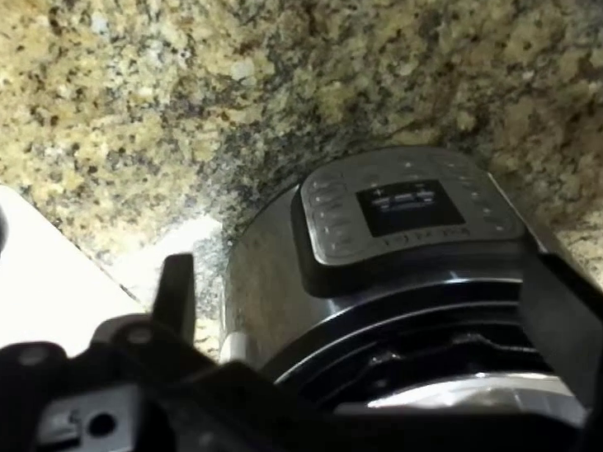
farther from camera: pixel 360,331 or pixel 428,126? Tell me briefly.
That would be pixel 428,126.
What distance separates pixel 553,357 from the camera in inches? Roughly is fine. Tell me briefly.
Close to 6 inches.
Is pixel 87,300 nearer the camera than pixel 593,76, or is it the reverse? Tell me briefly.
Pixel 593,76 is closer to the camera.
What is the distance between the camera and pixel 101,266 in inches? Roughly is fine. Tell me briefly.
Pixel 101,266 sits about 18 inches away.
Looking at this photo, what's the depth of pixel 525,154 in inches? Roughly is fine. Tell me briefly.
It's roughly 18 inches from the lens.
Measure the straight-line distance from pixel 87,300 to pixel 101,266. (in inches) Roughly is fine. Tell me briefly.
Just about 10 inches.
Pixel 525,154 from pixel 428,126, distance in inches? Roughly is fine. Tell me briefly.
3 inches
